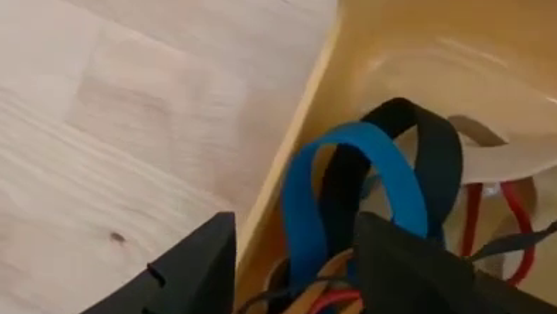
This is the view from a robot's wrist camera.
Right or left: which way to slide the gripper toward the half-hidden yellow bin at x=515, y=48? right
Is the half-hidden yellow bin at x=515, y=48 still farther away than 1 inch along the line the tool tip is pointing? yes
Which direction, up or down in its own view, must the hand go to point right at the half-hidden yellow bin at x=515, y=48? up
